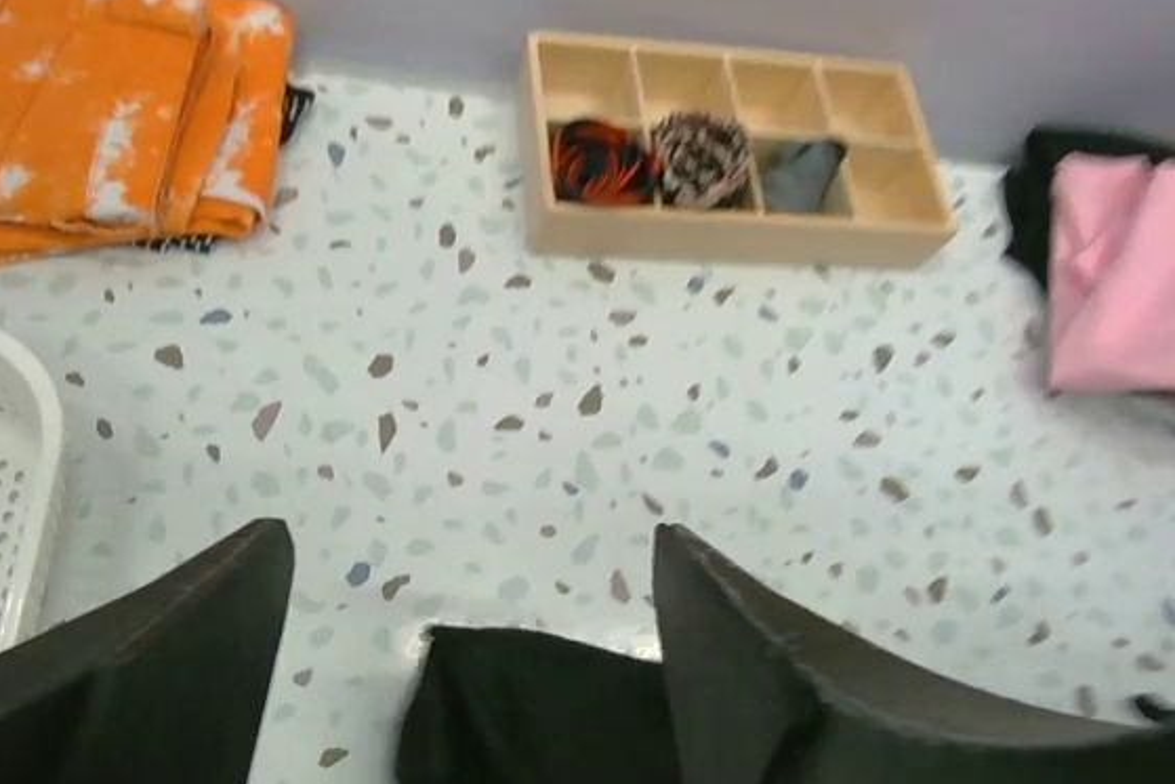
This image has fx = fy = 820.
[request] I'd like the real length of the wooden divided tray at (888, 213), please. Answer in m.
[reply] 0.315
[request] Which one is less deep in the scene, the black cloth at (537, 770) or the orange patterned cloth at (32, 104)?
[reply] black cloth
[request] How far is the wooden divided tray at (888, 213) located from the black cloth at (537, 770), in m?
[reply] 0.491
